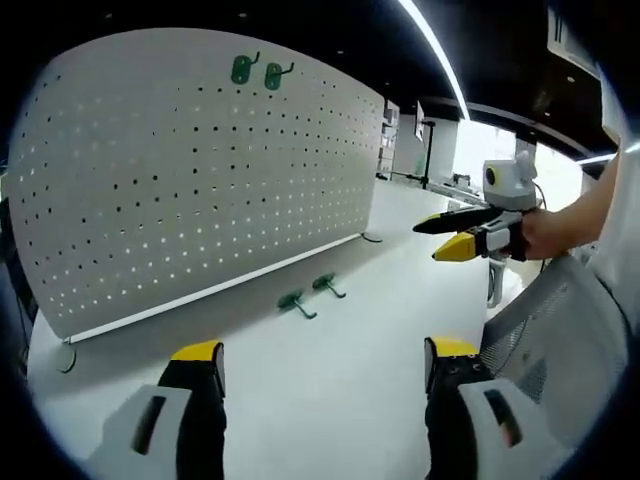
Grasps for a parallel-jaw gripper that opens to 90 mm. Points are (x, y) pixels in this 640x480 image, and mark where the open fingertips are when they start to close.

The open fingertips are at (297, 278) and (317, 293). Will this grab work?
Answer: No

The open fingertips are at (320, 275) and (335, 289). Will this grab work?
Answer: Yes

